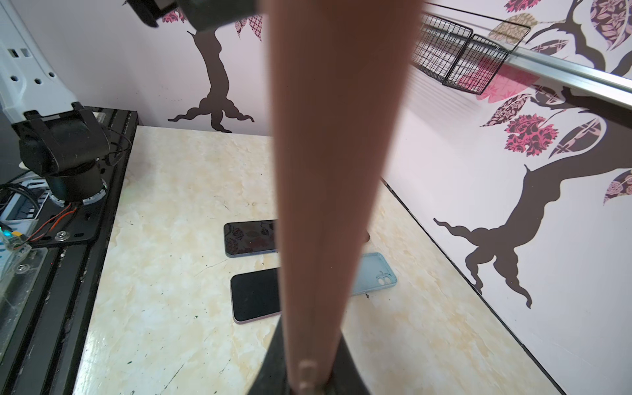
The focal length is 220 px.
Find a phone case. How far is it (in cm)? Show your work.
Location: (376, 277)
Endpoints: (367, 254), (375, 290)
Size in pixels = √((375 − 367)² + (290 − 254)²) = 37 px
True size ≈ 7.4 cm
Distance = focal length × true size ÷ size in pixels = 220 × 7.4 ÷ 37 = 44.0 cm
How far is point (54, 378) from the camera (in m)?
0.234
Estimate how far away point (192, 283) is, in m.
0.343
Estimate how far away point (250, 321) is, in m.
0.329
